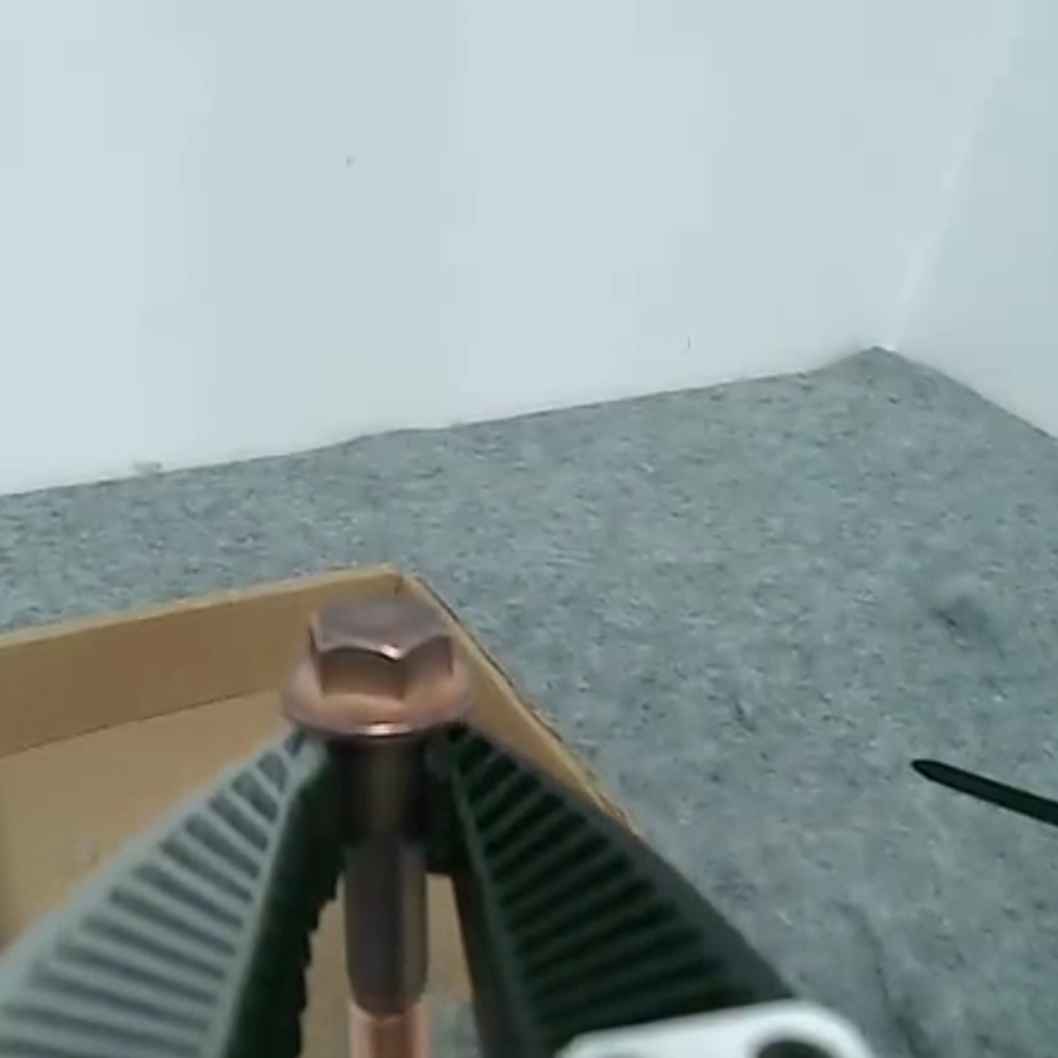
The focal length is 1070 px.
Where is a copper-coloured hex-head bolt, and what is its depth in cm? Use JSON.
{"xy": [378, 677], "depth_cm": 11.2}
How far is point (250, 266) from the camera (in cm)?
50.7
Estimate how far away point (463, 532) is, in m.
0.471
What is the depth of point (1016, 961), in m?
0.278
